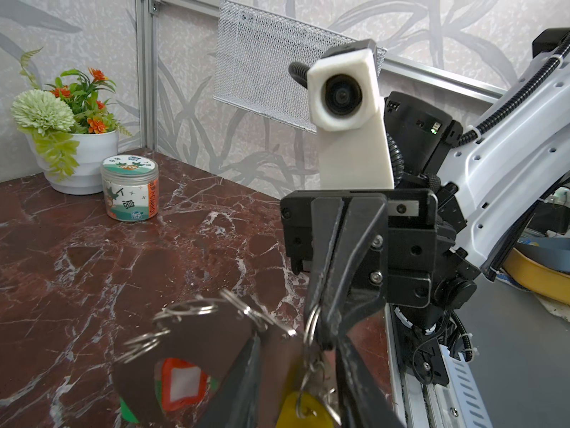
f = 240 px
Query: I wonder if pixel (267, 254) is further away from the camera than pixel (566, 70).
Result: Yep
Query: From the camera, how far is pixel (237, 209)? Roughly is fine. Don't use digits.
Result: Fifty-seven centimetres
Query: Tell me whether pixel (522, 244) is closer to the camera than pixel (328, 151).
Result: Nope
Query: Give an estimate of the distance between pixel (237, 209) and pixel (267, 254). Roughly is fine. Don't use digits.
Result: Sixteen centimetres
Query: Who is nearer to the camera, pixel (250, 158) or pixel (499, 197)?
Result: Pixel (499, 197)
